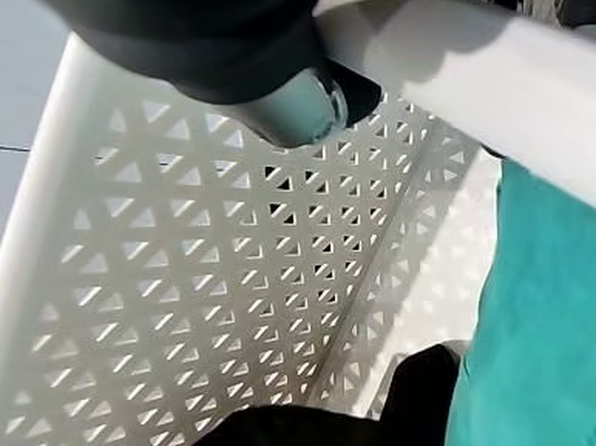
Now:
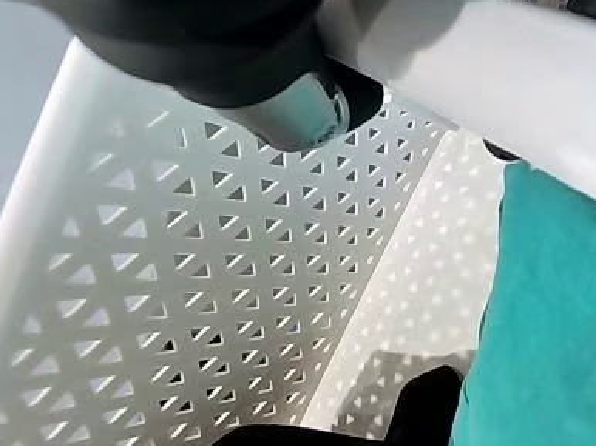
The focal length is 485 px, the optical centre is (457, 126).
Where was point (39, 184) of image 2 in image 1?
moved
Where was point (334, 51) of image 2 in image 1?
on the gripper
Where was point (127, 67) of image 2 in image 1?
on the gripper
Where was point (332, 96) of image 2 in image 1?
on the gripper
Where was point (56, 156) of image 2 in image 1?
moved
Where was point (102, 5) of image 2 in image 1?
on the gripper
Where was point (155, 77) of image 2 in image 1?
on the gripper
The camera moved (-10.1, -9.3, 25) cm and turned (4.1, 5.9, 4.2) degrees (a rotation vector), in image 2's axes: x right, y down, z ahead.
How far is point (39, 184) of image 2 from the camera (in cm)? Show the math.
Same point in image 1: it moved, so can't triangulate
Estimated depth ≈ 11.5 cm
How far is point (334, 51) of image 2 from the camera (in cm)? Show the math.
Same point in image 1: it moves with the camera, so can't triangulate
Estimated depth ≈ 8.5 cm
